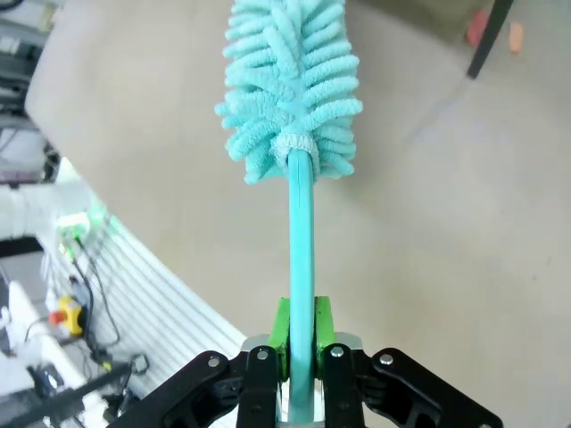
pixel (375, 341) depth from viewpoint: 0.329 meters
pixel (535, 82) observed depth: 0.240 meters
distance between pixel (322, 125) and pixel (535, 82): 0.290 meters
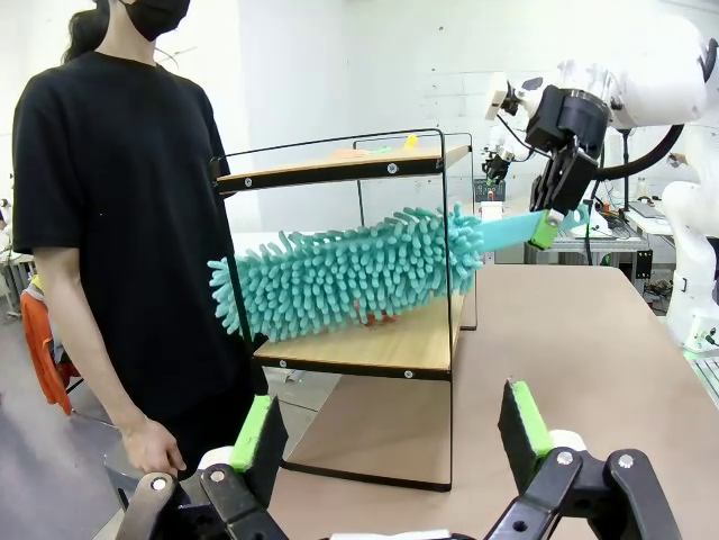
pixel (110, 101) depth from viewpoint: 0.489 meters
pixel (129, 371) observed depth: 0.562 meters
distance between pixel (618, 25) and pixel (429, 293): 3.800 meters
